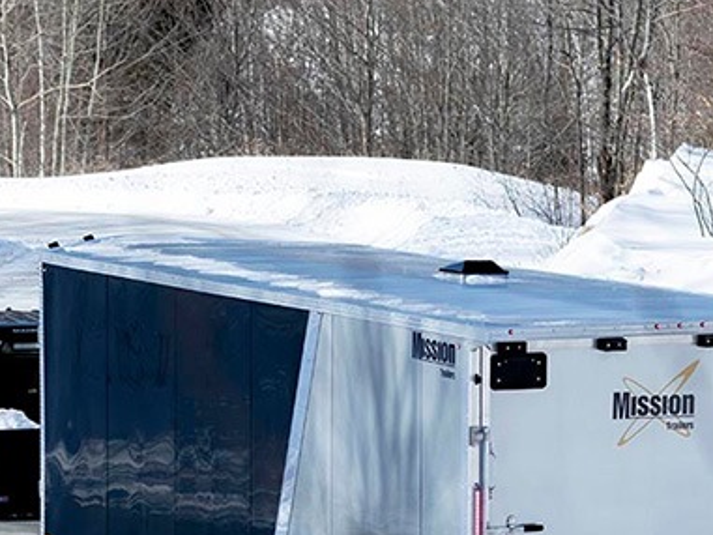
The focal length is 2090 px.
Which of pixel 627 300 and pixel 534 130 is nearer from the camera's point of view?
pixel 627 300

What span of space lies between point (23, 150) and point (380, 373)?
6916 cm

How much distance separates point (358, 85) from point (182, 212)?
22.6 meters

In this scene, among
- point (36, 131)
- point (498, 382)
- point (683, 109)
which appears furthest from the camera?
point (36, 131)

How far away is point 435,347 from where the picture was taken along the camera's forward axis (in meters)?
8.99

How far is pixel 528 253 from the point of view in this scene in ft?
126

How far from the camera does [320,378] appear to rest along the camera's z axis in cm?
980

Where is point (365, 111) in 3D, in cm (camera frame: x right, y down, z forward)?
(33, -553, 7380)

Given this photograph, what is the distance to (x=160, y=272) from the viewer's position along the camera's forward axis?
11.1 m

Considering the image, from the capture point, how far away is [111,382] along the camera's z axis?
1165cm

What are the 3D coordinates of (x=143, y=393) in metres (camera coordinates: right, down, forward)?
(-1.16, 0.69, 11.32)

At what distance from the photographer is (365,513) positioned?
9.46 m

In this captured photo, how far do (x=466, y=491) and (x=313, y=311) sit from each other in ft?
4.74

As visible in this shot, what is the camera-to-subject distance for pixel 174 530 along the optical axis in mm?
10991

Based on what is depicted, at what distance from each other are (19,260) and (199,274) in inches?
1190

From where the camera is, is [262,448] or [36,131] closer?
[262,448]

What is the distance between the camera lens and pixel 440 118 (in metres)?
73.1

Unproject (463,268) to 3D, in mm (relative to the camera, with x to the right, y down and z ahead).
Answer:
(530, 5, 10386)

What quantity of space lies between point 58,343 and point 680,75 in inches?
2063

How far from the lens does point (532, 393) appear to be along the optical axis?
8.88m

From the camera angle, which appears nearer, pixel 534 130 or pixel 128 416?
pixel 128 416

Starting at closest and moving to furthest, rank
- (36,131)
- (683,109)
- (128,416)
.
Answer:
(128,416) < (683,109) < (36,131)

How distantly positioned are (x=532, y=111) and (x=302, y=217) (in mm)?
22068
